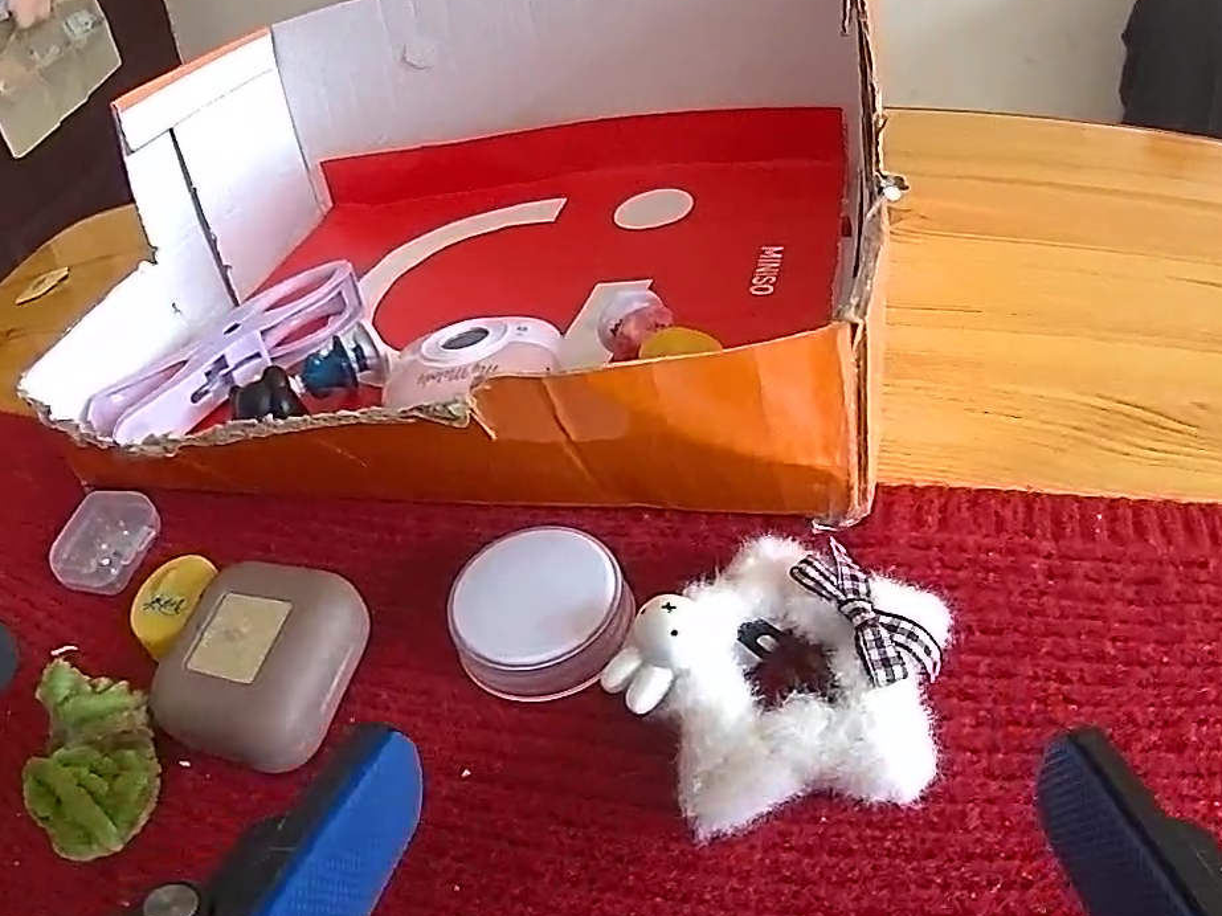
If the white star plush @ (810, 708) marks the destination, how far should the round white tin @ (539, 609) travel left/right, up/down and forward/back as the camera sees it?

right 5.4 cm, down 1.4 cm, back 2.4 cm

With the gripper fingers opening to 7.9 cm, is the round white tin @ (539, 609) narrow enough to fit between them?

yes

